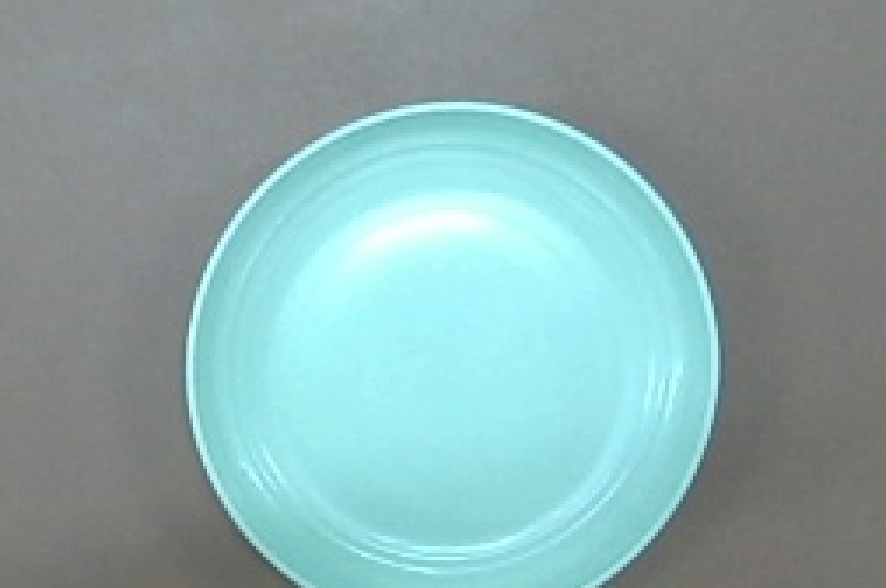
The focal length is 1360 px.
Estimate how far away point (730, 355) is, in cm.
52.7
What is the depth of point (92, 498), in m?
0.537
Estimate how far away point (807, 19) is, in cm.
50.8
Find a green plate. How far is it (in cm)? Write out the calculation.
Location: (457, 320)
Opposite edges: (187, 365), (716, 365)
Span in the image = 716 − 187 = 529 px
Real span ≈ 19.7 cm
Depth = focal length × real span ÷ span in the image = 1360 × 19.7 ÷ 529 = 50.6 cm
